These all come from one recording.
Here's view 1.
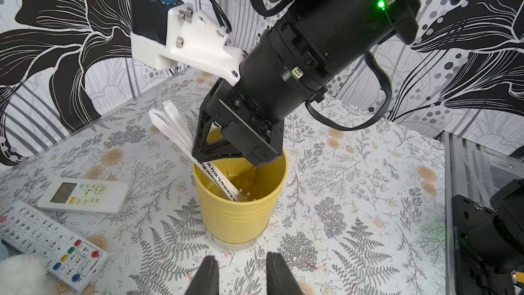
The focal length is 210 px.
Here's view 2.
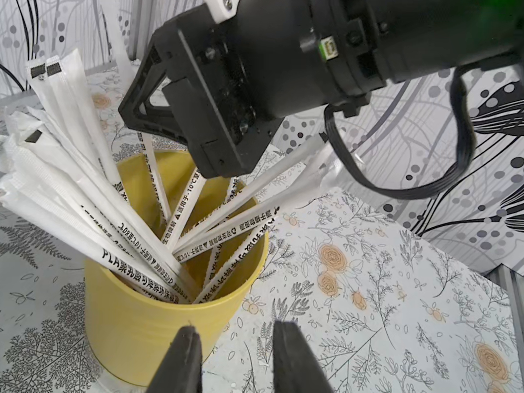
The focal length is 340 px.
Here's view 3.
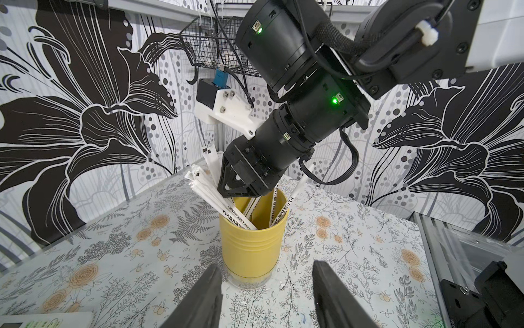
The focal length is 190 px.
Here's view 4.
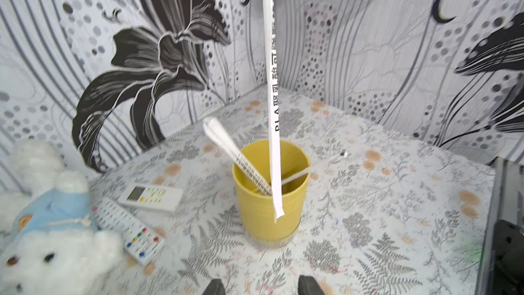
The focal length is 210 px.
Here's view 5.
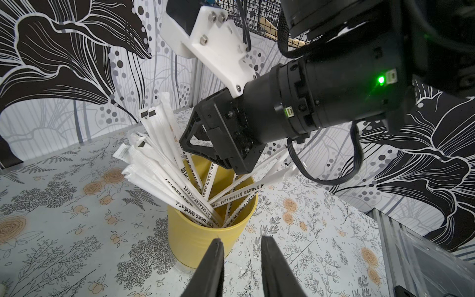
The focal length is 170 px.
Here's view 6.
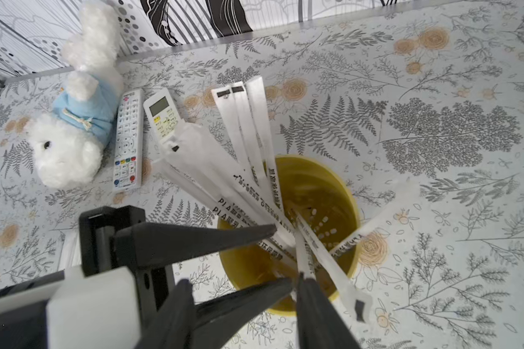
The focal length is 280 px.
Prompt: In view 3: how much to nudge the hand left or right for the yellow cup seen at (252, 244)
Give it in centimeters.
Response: left 1.9cm

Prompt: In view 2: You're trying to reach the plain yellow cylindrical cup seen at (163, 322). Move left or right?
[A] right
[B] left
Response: B

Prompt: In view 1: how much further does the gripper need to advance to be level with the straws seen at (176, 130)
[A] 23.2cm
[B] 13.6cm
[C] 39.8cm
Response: B

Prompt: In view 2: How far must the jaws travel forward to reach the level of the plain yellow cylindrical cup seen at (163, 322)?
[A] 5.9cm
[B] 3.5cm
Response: A

